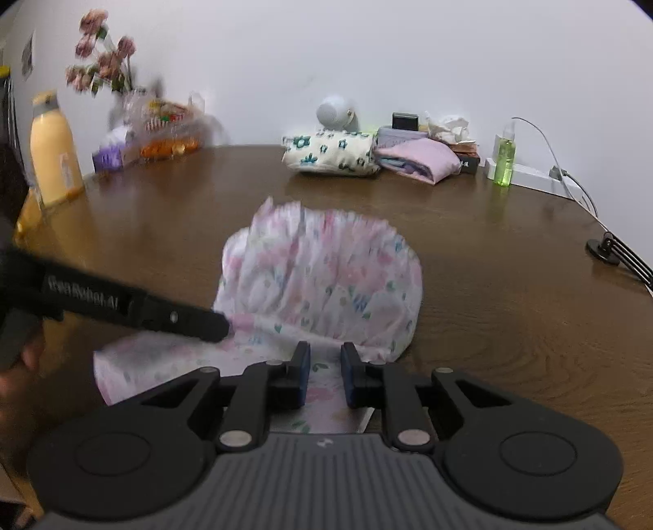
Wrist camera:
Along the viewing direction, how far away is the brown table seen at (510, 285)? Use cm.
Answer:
24.1
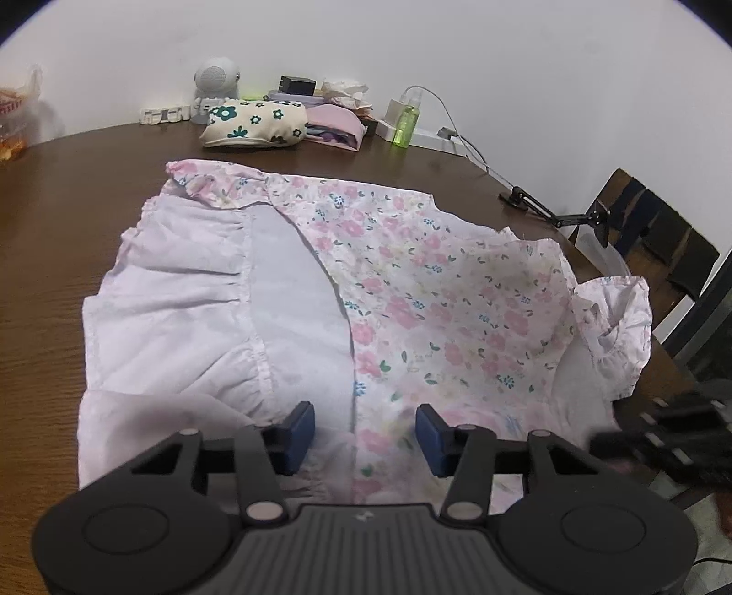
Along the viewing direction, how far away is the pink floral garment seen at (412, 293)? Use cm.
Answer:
25.5
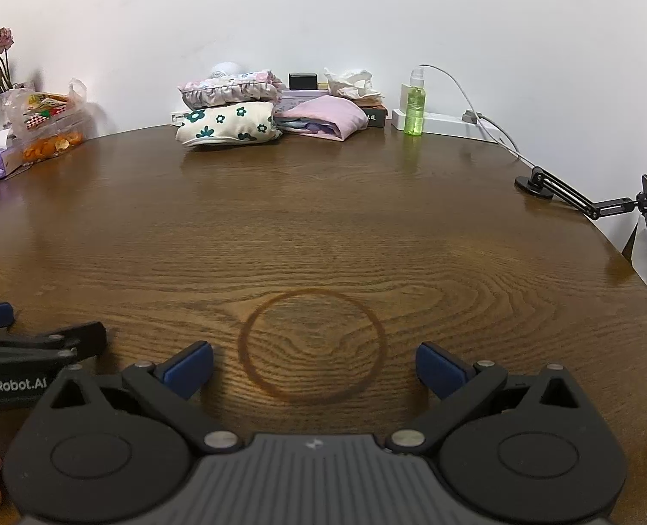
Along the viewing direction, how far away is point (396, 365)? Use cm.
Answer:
15.5
